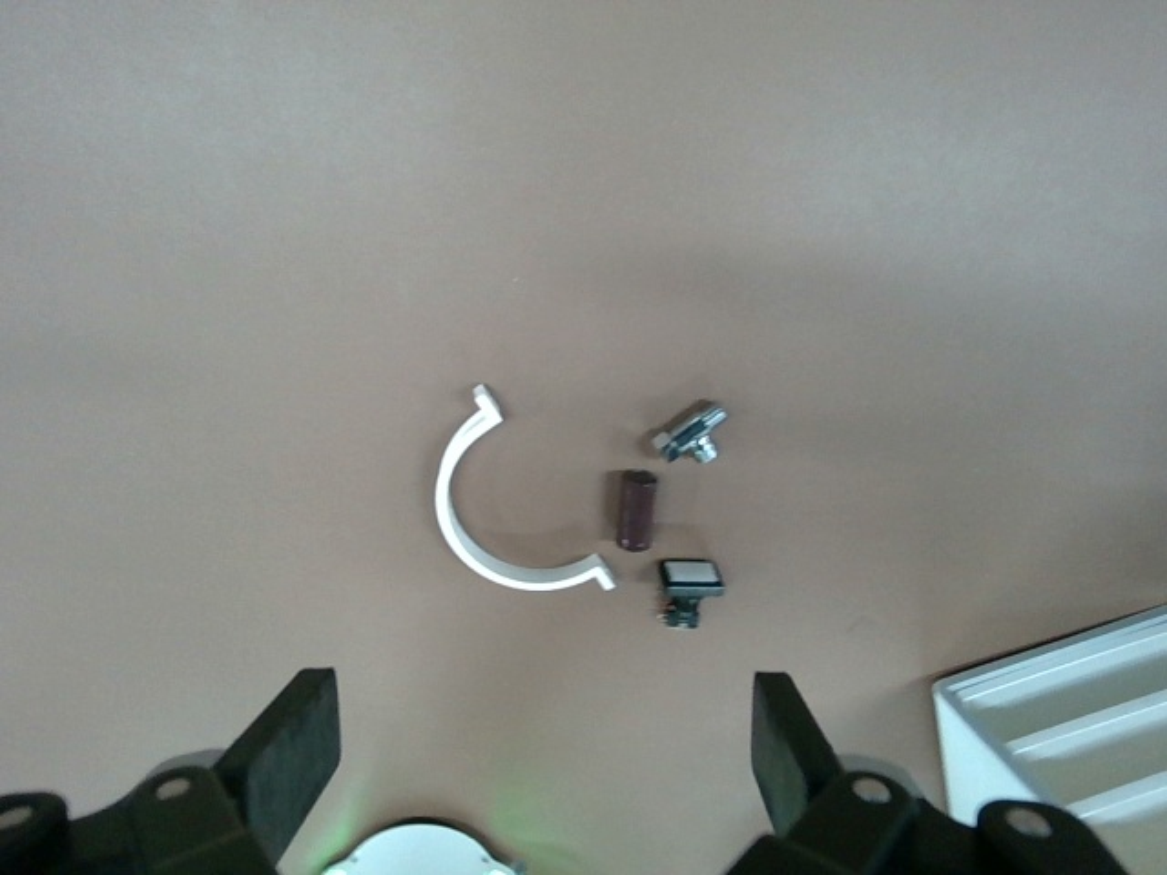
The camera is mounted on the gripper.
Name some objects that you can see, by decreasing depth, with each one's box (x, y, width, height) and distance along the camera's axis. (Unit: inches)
dark brown cylinder: [616, 470, 42, 82], 21.8 in
silver metal connector: [651, 401, 77, 62], 21.7 in
white curved plastic part: [436, 385, 178, 207], 20.8 in

